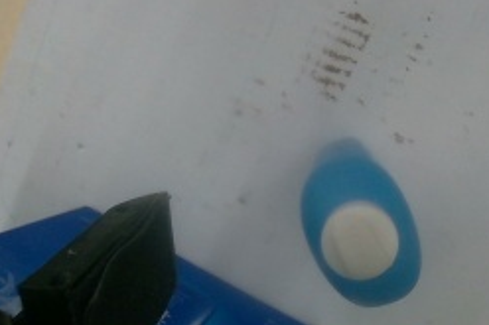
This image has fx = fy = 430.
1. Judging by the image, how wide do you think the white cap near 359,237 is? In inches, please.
1.3in
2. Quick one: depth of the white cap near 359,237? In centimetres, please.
17.6cm
